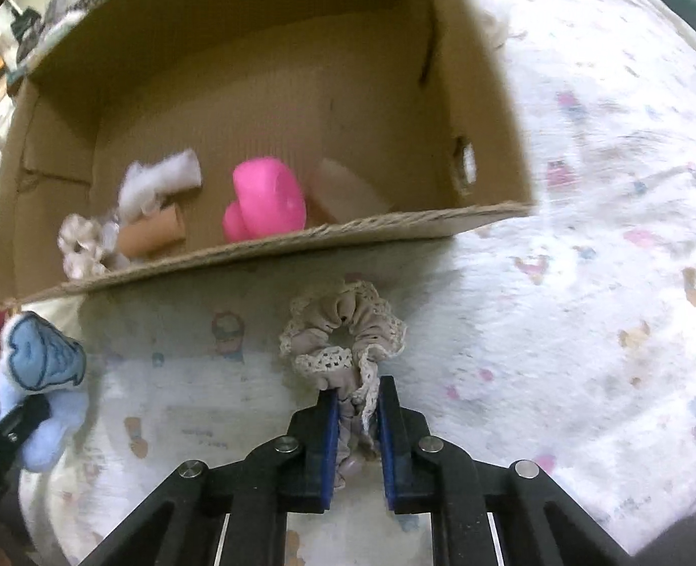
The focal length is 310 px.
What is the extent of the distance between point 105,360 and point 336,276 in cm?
17.5

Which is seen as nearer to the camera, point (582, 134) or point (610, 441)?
point (610, 441)

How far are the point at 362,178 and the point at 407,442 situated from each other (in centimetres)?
13.3

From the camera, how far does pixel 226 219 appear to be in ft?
0.504

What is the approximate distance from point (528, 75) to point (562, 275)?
0.169 meters

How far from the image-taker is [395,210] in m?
0.158

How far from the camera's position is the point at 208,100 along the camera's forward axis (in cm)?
17.6

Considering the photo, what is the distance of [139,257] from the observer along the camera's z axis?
180 millimetres

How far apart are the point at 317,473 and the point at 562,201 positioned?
19.0cm

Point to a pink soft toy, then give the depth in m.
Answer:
(265, 199), 0.132 m

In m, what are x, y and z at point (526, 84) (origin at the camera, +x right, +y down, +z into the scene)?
(0.132, -0.155, 0.171)

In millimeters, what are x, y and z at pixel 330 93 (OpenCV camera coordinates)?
(-12, -117, 165)

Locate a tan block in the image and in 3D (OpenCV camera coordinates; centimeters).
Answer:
[346,194], at (-0.1, -4.5, 15.4)

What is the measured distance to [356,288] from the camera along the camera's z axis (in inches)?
4.73

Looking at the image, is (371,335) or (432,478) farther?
(371,335)

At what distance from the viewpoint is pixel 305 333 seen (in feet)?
0.379

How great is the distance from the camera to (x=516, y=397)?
0.110 meters

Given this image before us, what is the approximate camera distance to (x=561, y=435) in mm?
101

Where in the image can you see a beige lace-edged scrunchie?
[343,331]

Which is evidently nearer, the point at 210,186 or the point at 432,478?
the point at 432,478
